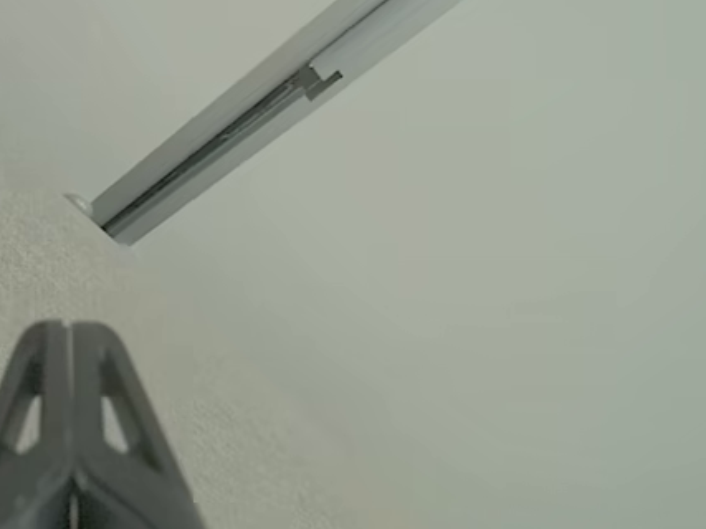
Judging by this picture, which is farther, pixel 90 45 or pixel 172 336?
pixel 90 45

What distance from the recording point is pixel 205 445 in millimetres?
404

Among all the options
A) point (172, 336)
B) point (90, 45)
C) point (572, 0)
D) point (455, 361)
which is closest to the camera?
point (172, 336)

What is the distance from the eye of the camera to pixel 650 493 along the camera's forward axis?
3.781ft

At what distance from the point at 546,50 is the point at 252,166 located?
27.8cm

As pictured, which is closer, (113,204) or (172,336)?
(172,336)

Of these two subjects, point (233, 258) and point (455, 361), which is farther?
point (455, 361)

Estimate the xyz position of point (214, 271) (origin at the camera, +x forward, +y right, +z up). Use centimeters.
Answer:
(86.6, -14.3, -0.8)

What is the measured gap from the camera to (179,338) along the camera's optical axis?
464mm

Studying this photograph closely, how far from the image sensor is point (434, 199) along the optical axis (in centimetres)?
86.8

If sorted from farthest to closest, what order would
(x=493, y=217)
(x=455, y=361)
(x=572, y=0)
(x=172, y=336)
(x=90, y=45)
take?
(x=455, y=361) > (x=493, y=217) > (x=572, y=0) > (x=90, y=45) > (x=172, y=336)

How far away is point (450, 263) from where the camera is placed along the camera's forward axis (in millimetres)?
913

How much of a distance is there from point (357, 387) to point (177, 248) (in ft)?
0.92

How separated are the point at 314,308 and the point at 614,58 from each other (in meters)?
0.36

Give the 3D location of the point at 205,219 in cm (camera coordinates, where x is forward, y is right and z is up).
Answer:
(83.0, -14.5, 4.7)

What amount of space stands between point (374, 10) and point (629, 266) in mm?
394

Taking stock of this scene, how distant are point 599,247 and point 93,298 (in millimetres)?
651

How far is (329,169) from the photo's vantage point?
830 mm

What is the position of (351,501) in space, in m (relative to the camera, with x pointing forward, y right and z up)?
(0.551, -0.001, -0.156)

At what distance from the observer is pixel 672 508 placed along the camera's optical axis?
1175 millimetres

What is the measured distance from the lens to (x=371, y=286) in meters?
0.91

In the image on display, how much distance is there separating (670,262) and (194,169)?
502 mm

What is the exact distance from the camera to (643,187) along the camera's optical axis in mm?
909
